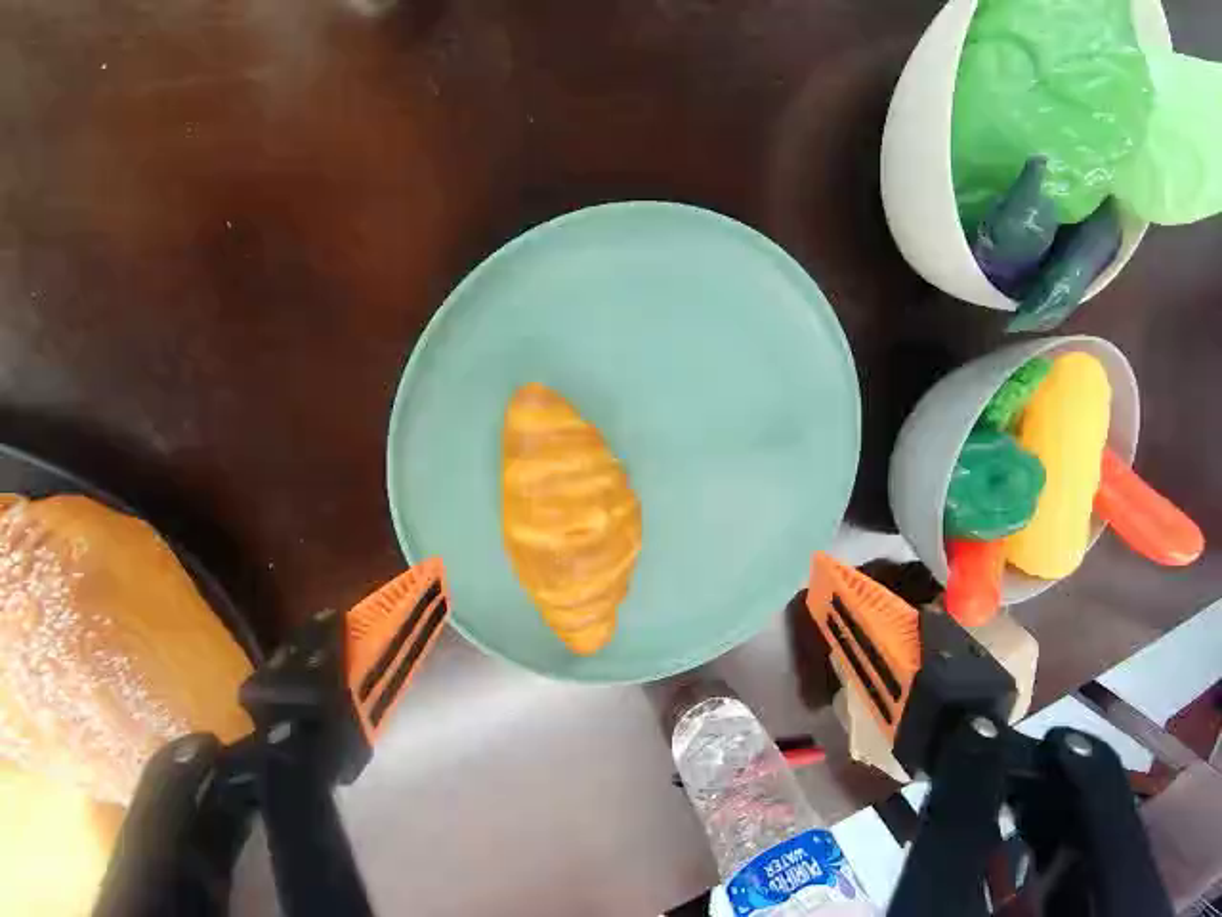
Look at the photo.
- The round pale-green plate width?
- 25.0 centimetres
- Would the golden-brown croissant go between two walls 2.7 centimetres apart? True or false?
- false
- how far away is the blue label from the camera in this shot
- 21.2 centimetres
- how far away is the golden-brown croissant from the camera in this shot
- 20.2 centimetres
